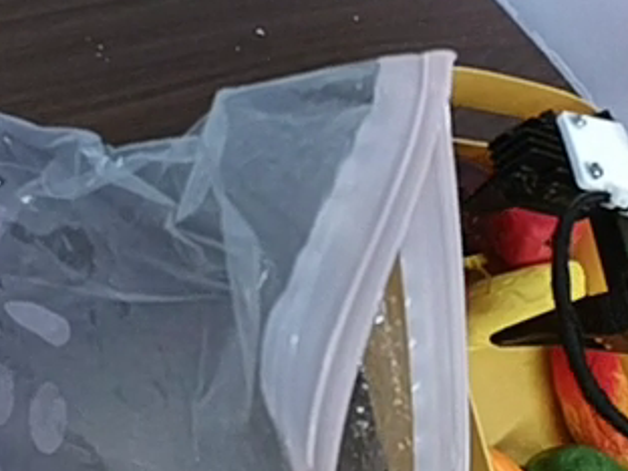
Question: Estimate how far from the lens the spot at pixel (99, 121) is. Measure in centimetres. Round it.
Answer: 43 centimetres

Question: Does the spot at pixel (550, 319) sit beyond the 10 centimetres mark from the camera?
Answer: yes

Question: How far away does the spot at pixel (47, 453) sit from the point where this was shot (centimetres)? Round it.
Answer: 30 centimetres

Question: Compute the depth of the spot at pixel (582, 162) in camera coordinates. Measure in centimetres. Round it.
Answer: 26 centimetres

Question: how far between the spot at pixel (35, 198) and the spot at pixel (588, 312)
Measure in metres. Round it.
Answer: 0.30 metres

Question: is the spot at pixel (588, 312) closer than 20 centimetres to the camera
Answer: no

